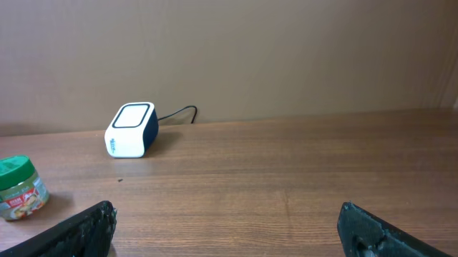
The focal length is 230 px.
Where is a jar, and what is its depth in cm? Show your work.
Location: (24, 195)
Opposite edges: (24, 155), (24, 216)
Apparent size = 216 - 155 = 61 px
Actual size: about 9.6 cm
Distance from the camera = focal length * actual size / apparent size = 230 * 9.6 / 61 = 36.2 cm
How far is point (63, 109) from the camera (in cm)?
65.8
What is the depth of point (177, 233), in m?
0.317
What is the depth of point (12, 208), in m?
0.351
